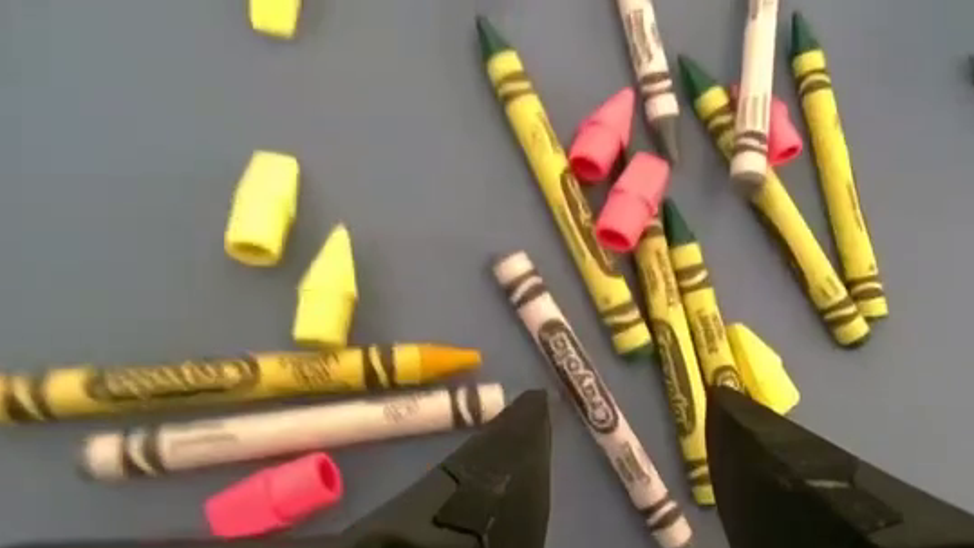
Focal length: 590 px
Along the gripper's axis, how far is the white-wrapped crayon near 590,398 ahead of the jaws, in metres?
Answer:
0.025 m
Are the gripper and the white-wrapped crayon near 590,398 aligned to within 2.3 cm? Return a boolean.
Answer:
True
